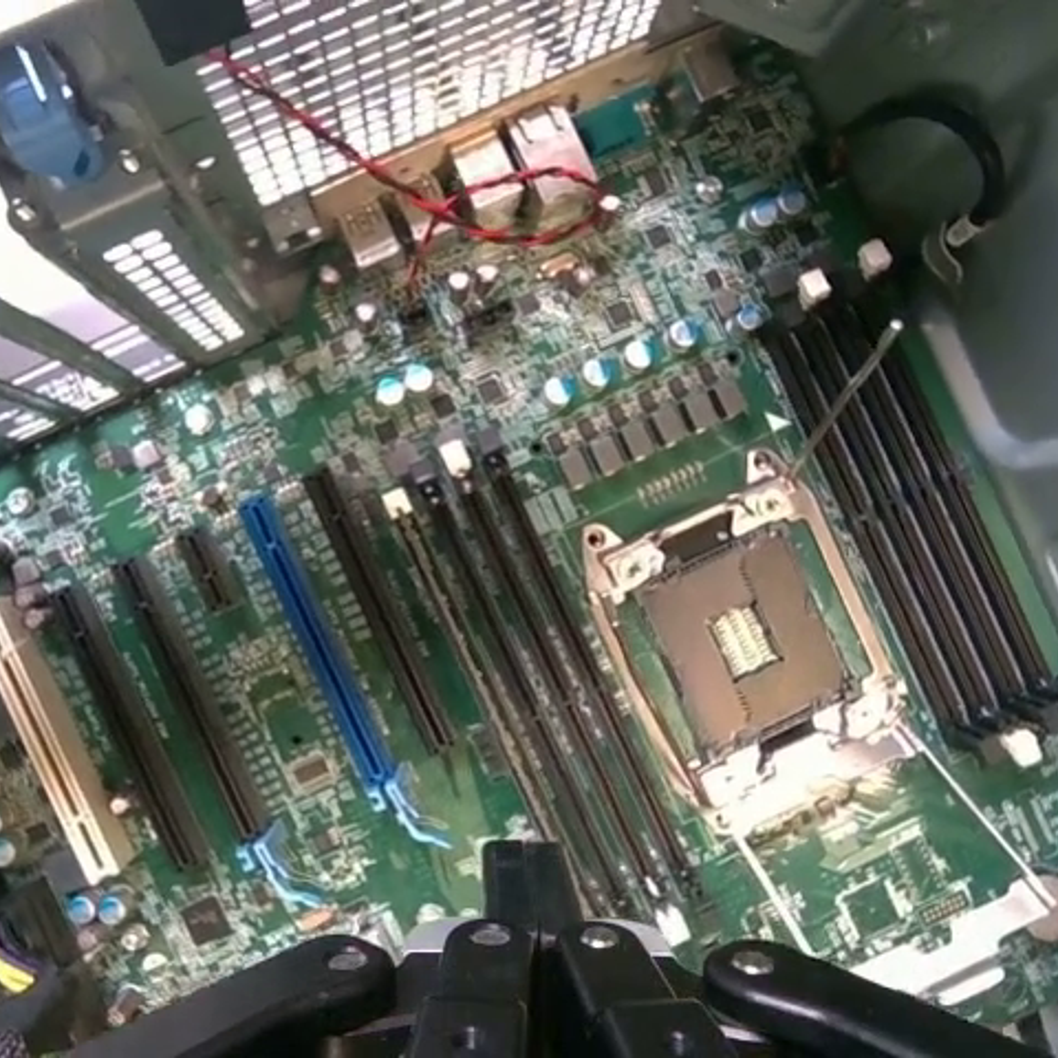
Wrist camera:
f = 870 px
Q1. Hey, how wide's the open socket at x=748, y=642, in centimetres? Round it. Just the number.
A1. 8

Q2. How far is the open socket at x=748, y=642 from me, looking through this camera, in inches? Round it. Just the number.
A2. 10

